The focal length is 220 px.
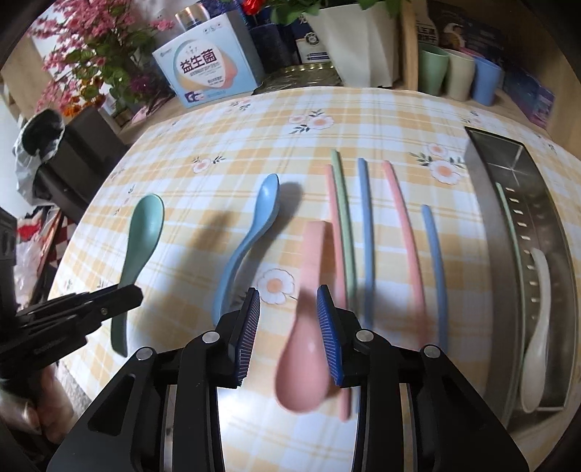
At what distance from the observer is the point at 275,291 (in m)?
0.17

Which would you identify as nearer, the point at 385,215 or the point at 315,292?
the point at 315,292

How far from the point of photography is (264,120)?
1.037 feet

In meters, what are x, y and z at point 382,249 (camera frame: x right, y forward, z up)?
(0.076, 0.168, -0.006)

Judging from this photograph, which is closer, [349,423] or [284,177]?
[349,423]

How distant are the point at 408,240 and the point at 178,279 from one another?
215 mm

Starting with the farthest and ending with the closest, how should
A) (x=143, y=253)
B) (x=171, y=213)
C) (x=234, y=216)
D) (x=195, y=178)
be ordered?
(x=195, y=178)
(x=171, y=213)
(x=234, y=216)
(x=143, y=253)

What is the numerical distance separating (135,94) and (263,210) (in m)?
1.02

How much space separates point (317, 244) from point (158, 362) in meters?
0.14

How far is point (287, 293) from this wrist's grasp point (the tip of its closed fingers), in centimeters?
4.2

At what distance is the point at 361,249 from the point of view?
173 mm

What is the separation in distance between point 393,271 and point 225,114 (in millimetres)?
400

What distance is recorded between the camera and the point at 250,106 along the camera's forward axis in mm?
363

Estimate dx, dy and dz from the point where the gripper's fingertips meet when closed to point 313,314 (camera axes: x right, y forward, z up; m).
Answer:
(0.017, 0.014, -0.012)

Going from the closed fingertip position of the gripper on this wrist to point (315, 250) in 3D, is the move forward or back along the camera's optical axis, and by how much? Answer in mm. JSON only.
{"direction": "forward", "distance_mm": 44}

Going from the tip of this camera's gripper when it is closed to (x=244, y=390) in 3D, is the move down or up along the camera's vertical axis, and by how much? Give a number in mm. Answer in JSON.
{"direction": "down", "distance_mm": 75}

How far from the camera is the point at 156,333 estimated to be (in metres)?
0.18

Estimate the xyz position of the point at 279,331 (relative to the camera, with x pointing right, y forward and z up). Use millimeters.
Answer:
(-5, 157, -67)

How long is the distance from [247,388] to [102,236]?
357 millimetres

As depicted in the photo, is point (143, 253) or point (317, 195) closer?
point (143, 253)

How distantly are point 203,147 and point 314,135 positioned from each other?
0.595ft

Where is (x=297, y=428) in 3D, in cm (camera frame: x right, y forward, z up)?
(0.7, 11.6, -13.0)

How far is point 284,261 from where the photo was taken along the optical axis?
0.609 feet

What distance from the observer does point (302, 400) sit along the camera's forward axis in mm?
112

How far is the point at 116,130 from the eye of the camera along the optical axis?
0.86 metres

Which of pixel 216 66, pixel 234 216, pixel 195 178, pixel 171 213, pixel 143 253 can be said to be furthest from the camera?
pixel 216 66

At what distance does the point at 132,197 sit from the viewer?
32.0 centimetres
